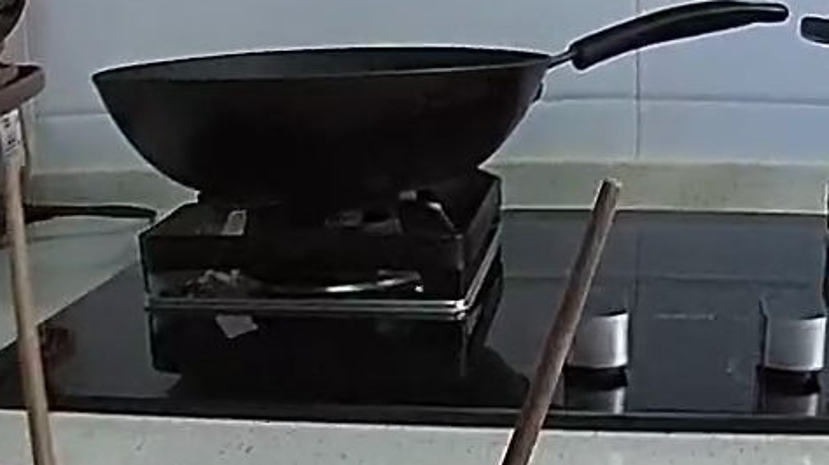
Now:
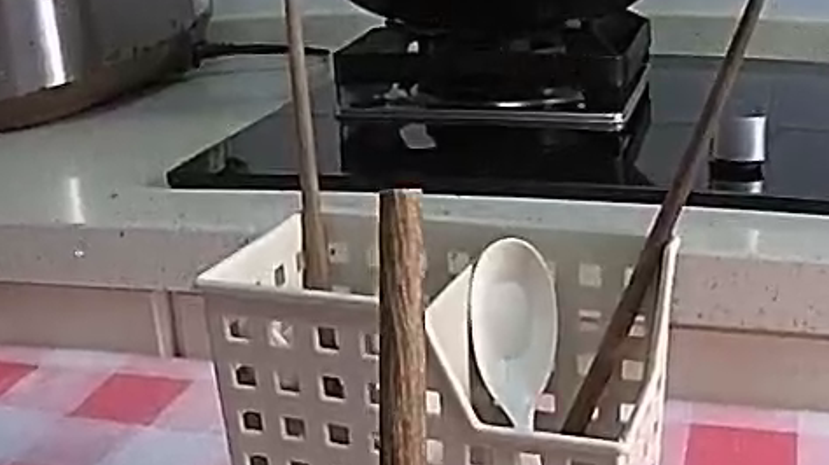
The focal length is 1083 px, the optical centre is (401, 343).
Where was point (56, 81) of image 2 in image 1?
out of view
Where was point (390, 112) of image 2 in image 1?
[205, 302]
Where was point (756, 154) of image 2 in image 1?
[618, 358]
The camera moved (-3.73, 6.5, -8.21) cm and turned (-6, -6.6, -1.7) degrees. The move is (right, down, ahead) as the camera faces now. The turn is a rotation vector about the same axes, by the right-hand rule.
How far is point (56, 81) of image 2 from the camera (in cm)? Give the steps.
In image 1: out of view, so can't triangulate
Estimated depth: about 85.8 cm
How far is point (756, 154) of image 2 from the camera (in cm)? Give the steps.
In image 1: (618, 358)
Lens distortion: too large to triangulate
Estimated depth: about 59.2 cm
